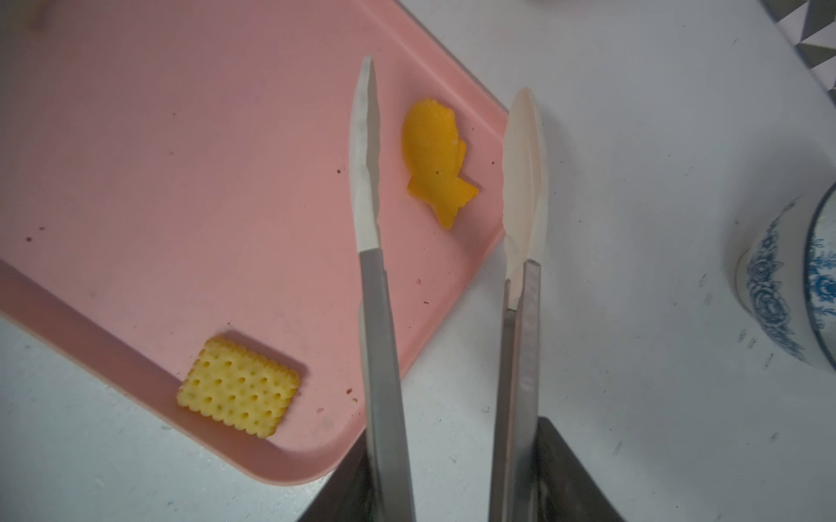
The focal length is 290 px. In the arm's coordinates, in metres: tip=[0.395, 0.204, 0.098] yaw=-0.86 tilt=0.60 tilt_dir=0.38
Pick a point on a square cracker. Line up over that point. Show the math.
Square cracker: pixel (238, 387)
Spot straight below the gripper: (412, 377)
Gap right in the picture: about -0.087 m
Gap up in the picture: about 0.001 m
Picture right, in the arm's axes = (cos(yaw), sin(yaw)) = (cos(-0.86), sin(-0.86)) = (0.652, -0.758)
Picture up, in the arm's axes = (-sin(yaw), cos(yaw)) = (0.758, 0.652)
Move = gap right * picture right + gap up * picture up = -0.087 * (0.652, -0.758) + 0.001 * (0.758, 0.652) = (-0.056, 0.067) m
Goal = tip + move = (0.395, 0.204) + (-0.056, 0.067) = (0.339, 0.271) m
Length of the move = sqrt((-0.056)^2 + 0.067^2) = 0.087 m
Lined up before moving (within 0.02 m)? 0.087 >= 0.02, so no
